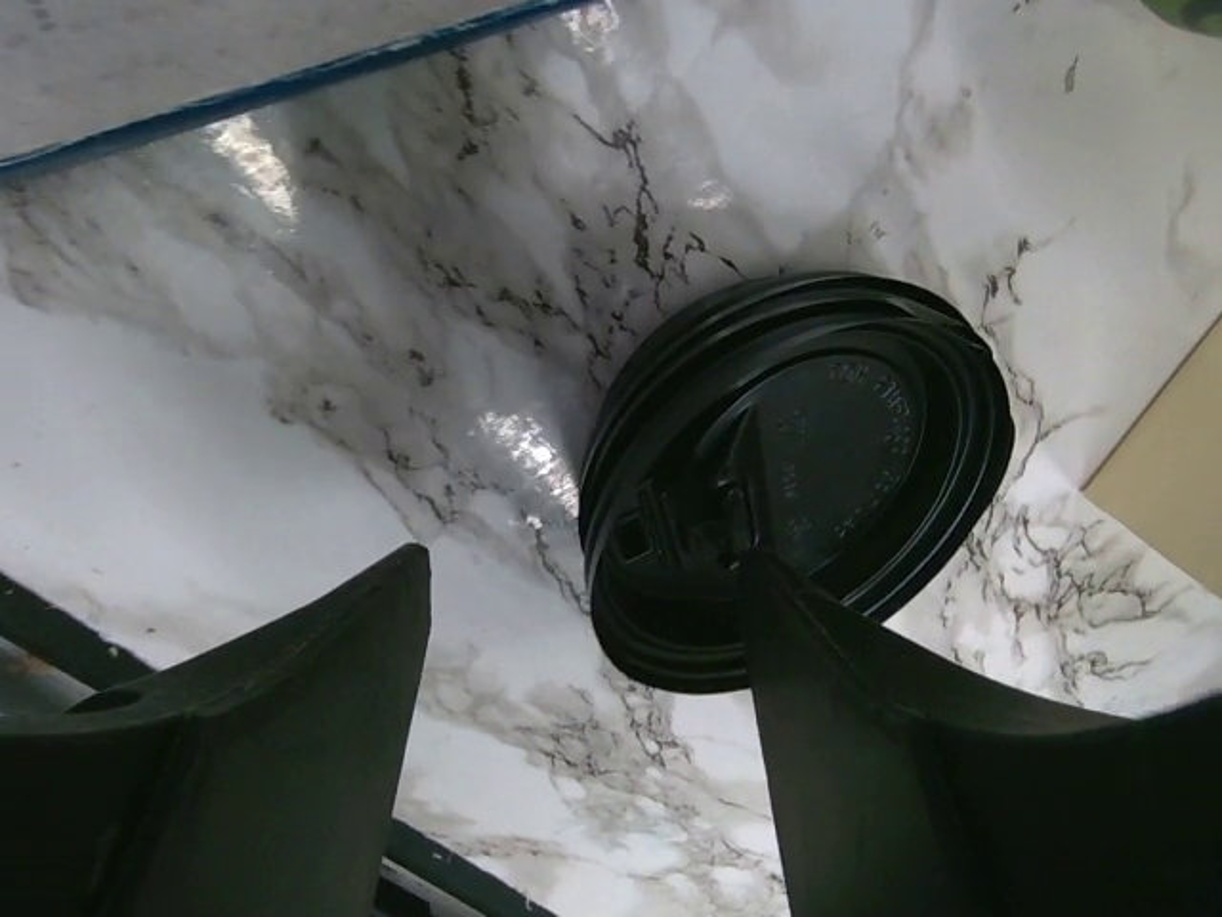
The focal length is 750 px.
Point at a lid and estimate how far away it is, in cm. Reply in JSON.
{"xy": [816, 419], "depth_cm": 14.9}
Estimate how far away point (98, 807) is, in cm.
5.5
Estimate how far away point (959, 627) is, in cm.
22.4
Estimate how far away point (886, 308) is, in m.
0.133
